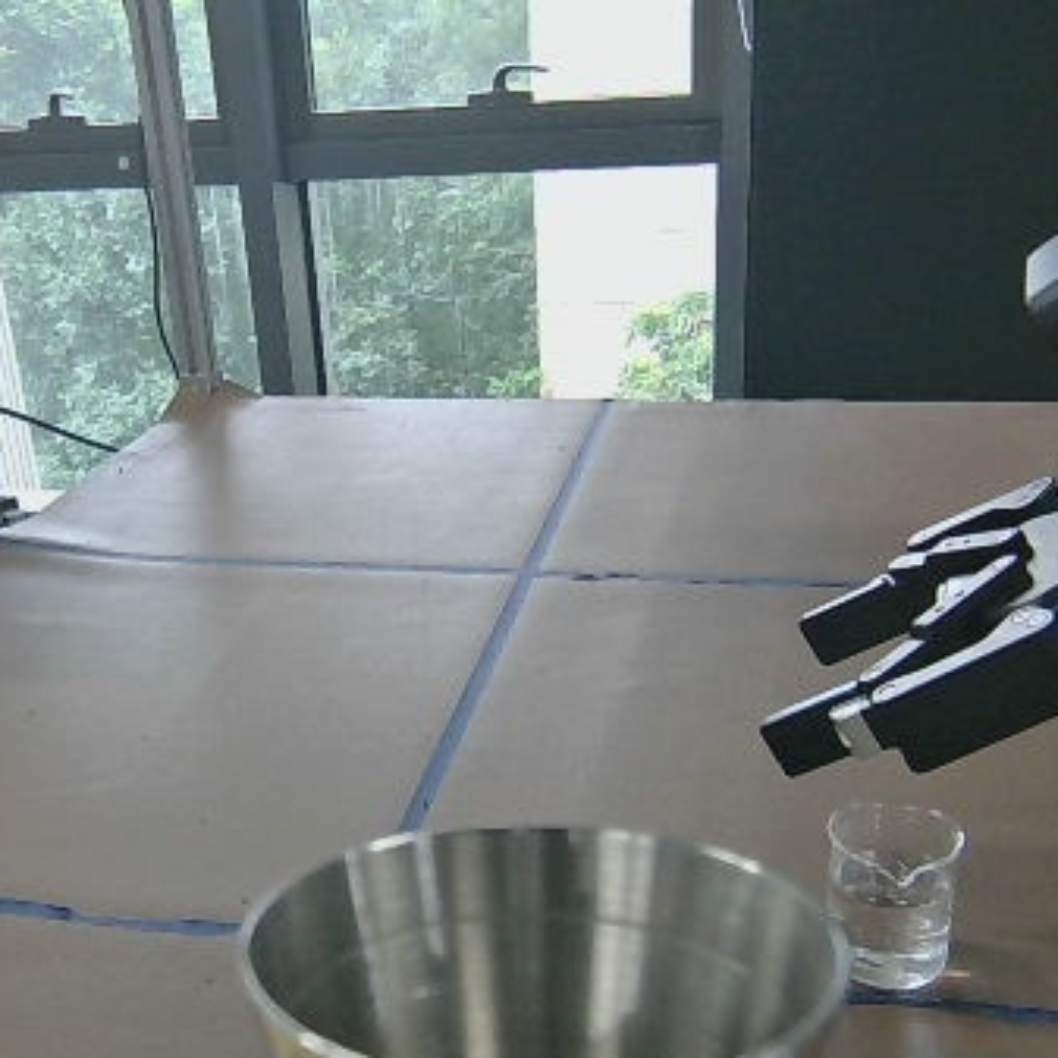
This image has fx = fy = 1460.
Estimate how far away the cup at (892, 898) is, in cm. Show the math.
Physical size ≈ 7.2 cm
Opposite edges: (886, 987), (900, 805)
Apparent size = √((900 - 886)² + (987 - 805)²) = 183 px
Distance from the camera = focal length · physical size / apparent size = 1460 · 7.2 / 183 = 57.4 cm
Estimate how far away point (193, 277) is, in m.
1.32
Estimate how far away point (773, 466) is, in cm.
112.6
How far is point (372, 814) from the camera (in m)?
0.71
